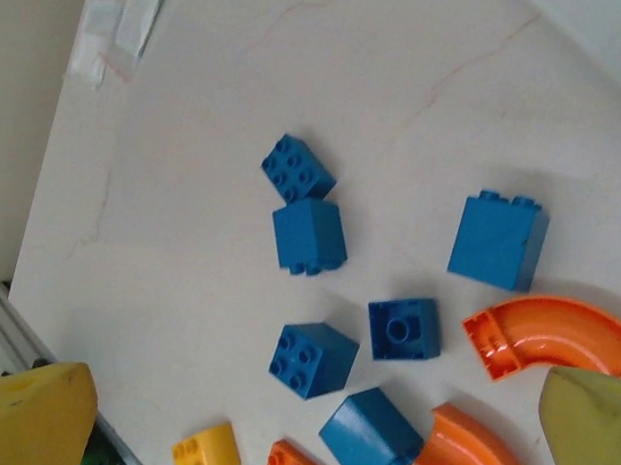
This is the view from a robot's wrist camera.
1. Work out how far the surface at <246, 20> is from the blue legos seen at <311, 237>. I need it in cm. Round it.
22
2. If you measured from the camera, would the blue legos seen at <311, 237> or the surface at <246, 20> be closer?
blue legos seen at <311, 237>
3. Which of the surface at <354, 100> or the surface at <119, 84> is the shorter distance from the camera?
surface at <354, 100>
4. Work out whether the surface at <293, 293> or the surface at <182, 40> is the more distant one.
surface at <182, 40>
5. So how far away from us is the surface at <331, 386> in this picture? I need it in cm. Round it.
27
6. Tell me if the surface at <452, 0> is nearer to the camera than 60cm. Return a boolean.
true
